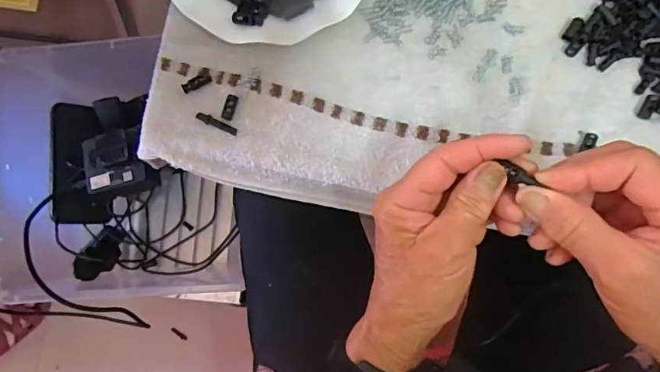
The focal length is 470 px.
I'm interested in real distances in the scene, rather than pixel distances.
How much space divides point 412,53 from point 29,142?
49.7 cm

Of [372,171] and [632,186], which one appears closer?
[632,186]

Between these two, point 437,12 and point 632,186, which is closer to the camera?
point 632,186

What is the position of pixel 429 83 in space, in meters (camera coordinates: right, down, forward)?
(0.079, -0.081, 0.380)

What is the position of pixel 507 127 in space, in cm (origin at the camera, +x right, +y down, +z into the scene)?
(13.9, -4.5, 37.4)

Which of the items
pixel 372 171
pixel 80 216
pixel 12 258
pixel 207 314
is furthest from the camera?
pixel 207 314

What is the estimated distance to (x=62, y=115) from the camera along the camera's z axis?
63.1 cm

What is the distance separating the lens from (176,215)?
2.164 ft

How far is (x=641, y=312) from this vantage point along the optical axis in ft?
0.777

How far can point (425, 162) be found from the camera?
0.278 m

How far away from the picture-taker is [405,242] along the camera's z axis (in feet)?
0.900

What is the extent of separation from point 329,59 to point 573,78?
7.57 inches

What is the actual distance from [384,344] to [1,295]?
46.1 cm

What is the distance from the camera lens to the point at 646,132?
0.373 metres

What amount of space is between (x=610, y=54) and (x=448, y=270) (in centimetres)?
23.9

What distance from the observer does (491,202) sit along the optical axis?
275 mm

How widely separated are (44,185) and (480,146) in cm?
56.4

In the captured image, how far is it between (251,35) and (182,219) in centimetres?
36.7

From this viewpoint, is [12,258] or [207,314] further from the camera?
[207,314]

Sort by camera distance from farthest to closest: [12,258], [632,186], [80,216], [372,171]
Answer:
[80,216] > [12,258] > [372,171] > [632,186]

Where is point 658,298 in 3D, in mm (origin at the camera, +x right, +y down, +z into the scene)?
(157, 55, 232)

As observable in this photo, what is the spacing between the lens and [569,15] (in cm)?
38.4

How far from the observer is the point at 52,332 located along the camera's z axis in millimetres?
826
